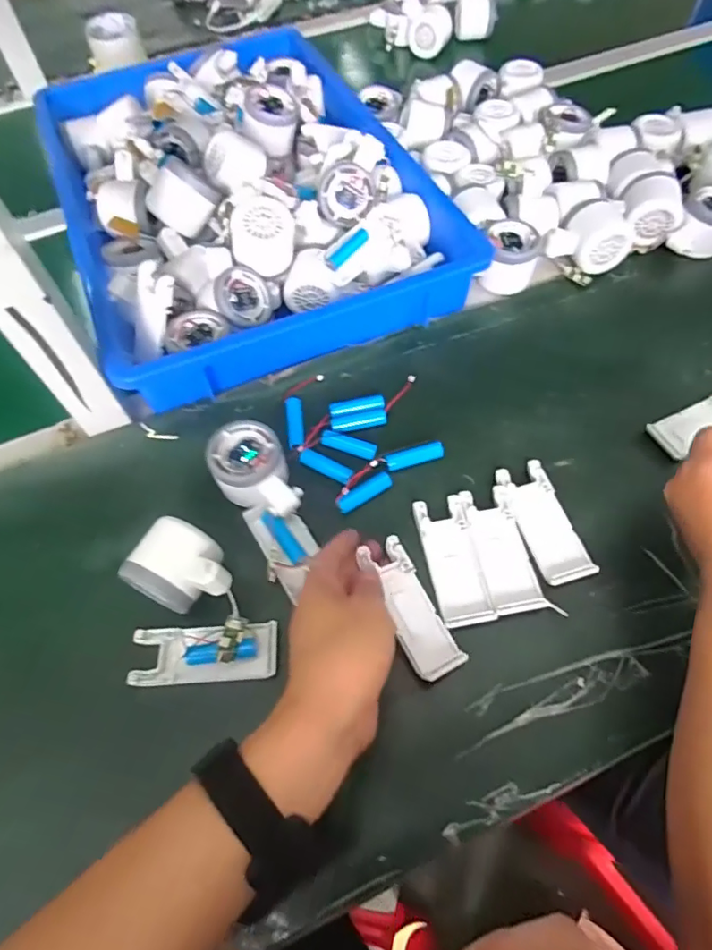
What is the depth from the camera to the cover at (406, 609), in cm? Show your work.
Edge pixels: (365, 546), (442, 677)
True span parallel to the image plane ≈ 11.1 cm
Span in pixels = √((442 − 365)² + (677 − 546)²) = 152 px
Focal length ≈ 530 px
Depth = focal length × true span / span in pixels = 530 × 11.1 / 152 = 38.7 cm
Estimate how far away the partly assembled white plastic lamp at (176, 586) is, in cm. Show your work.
Edge pixels: (175, 517), (175, 686)
True span parallel to the image plane ≈ 12.3 cm
Span in pixels = 686 − 517 = 169 px
Depth = focal length × true span / span in pixels = 530 × 12.3 / 169 = 38.6 cm
